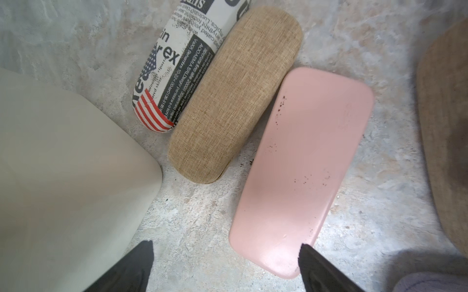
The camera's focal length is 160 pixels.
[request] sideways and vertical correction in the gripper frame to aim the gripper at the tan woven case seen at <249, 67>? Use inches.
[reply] 0.7 right and 3.4 up
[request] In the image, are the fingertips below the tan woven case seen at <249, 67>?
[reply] Yes
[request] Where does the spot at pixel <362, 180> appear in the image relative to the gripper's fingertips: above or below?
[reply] Above
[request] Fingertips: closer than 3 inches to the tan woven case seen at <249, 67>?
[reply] No
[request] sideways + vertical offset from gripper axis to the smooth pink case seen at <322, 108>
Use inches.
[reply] 2.8 right and 2.4 up
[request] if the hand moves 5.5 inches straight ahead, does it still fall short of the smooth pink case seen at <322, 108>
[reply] No
